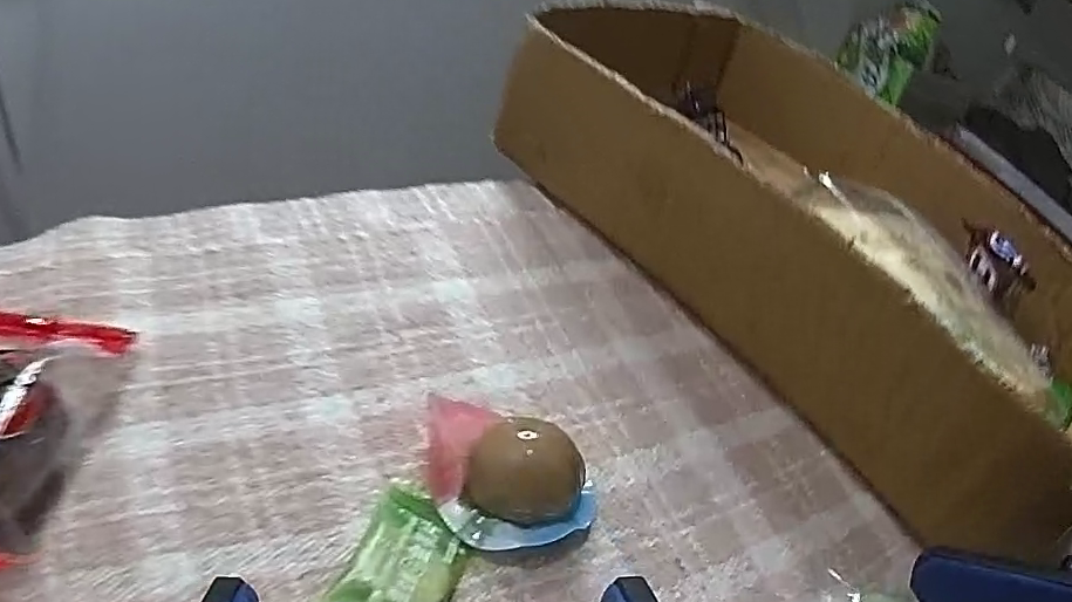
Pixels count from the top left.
**Distance, the cardboard box at pixel (955,453) to the brown ball candy at pixel (525,474)?
1. 3.4 cm
2. 1.8 cm
3. 12.3 cm
4. 6.5 cm**
3

**need width of the brown ball candy at pixel (525,474)
1. 4.7 cm
2. 8.4 cm
3. 2.7 cm
4. 14.7 cm**
3

